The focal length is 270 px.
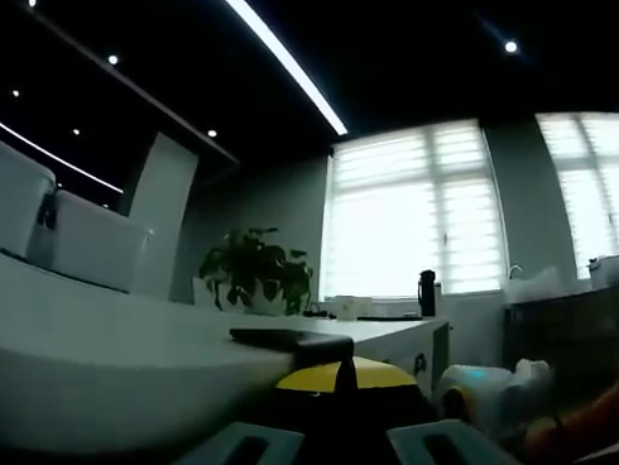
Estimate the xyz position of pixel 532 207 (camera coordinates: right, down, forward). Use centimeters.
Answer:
(188.9, -21.4, 169.0)

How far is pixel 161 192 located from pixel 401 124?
2.870 metres

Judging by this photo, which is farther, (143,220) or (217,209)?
(217,209)

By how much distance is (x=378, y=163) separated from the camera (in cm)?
269.9

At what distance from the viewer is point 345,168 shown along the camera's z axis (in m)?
2.908

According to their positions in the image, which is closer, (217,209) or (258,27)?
(258,27)

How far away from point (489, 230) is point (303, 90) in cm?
203.3

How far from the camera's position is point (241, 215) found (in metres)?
3.455

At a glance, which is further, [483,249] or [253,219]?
[253,219]

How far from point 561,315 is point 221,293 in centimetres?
205.4

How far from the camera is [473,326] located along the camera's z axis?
67.62 inches

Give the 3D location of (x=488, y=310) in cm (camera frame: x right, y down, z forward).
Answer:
(138.2, 62.5, 169.0)

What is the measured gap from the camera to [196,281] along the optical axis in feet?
4.579

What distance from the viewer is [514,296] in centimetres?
128.1

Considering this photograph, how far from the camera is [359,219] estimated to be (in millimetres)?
2620

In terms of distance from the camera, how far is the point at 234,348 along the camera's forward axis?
0.351ft

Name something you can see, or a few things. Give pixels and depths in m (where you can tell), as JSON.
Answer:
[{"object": "desktop", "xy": [73, 339]}, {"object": "dark bottle", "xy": [427, 293], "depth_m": 1.085}, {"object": "potted plant", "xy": [257, 271], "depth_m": 0.916}]

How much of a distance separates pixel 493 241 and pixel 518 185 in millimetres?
599
